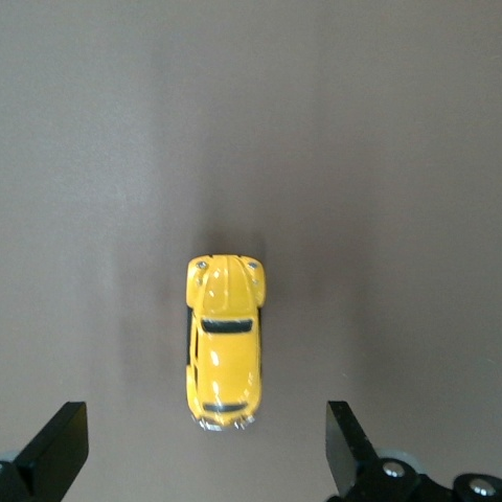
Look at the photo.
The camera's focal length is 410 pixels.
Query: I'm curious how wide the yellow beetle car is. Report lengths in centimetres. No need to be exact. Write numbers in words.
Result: four centimetres
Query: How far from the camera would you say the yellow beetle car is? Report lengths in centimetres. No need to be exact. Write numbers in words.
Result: twenty-three centimetres
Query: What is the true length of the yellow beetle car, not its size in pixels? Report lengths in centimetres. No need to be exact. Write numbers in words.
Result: ten centimetres
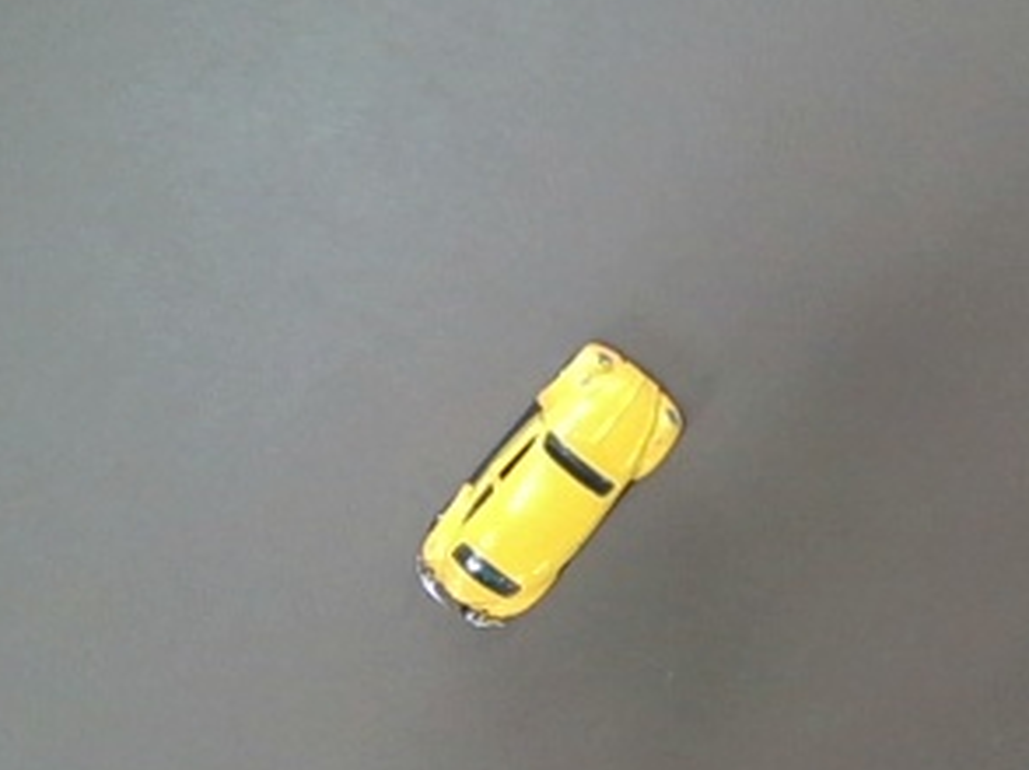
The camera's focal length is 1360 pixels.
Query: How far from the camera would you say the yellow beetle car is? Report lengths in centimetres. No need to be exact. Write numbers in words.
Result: forty-eight centimetres
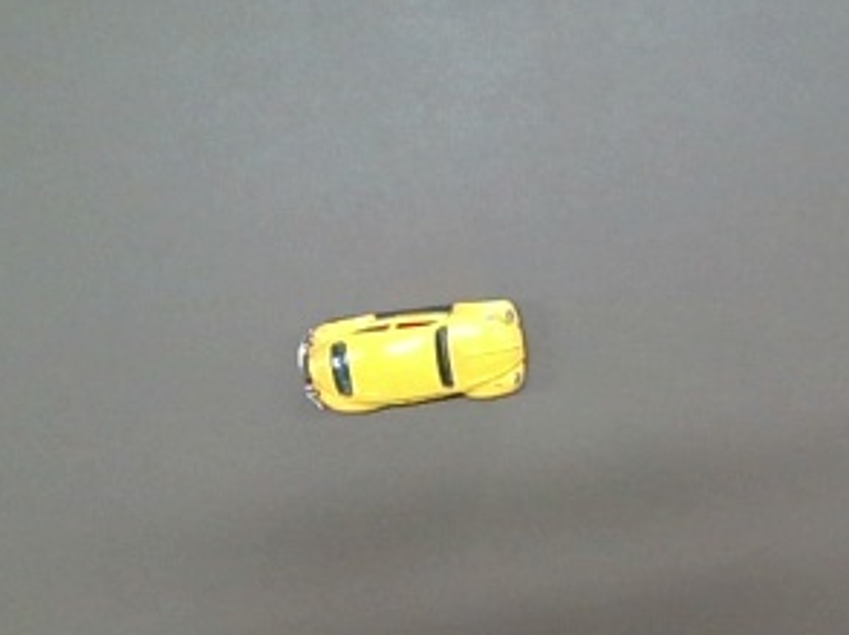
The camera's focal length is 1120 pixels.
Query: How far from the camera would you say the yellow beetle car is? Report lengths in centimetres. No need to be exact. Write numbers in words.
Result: fifty-three centimetres
